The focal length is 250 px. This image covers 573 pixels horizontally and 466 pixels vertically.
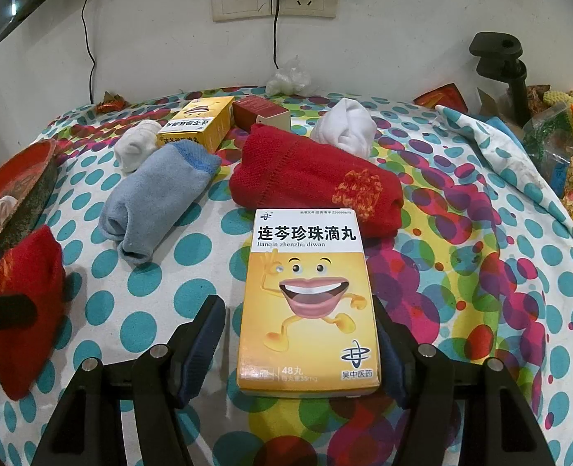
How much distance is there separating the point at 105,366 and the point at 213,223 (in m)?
0.114

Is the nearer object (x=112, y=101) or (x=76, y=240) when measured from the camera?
(x=76, y=240)

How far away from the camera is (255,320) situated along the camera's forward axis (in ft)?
0.295

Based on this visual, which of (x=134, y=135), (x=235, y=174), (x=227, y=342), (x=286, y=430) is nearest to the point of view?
(x=286, y=430)

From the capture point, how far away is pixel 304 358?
0.264ft

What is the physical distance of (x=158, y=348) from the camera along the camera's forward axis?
2.88 inches

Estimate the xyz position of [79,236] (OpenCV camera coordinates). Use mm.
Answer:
(-170, 2, 158)

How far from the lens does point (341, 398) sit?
93 millimetres

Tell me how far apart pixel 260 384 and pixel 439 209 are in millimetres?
170

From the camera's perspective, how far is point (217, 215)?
0.168m

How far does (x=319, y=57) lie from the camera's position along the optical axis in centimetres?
29.3

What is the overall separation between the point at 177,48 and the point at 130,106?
0.136 metres

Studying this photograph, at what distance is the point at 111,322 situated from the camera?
0.116m

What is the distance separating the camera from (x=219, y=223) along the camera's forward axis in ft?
0.536

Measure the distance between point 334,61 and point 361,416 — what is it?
1.261 feet

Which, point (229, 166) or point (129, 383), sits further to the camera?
point (229, 166)

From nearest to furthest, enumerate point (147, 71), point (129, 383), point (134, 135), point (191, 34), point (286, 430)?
point (129, 383)
point (286, 430)
point (134, 135)
point (191, 34)
point (147, 71)

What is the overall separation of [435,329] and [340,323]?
0.214 feet

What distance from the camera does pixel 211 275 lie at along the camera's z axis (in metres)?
0.138

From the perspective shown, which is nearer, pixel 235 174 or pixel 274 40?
pixel 235 174

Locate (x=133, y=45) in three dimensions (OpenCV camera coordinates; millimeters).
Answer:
(-254, -309, 275)

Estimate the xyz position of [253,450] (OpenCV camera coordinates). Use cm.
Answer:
(-1.5, 9.2, 7.7)

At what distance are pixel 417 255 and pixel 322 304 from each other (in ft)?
0.274
